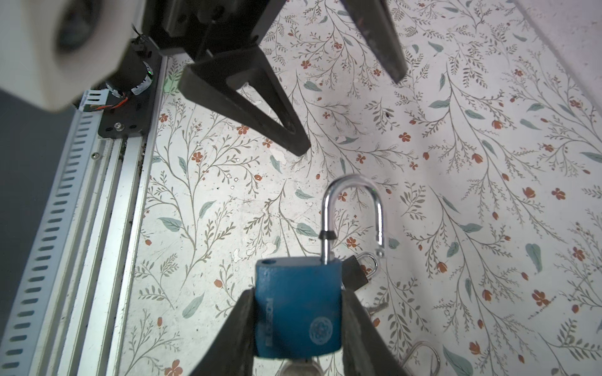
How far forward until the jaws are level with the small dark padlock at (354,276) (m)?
0.107 m

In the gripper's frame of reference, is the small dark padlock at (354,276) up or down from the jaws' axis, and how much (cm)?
11.1 cm down

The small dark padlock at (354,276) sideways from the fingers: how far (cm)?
6.5 cm to the right

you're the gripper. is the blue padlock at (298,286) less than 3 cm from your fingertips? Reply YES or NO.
YES

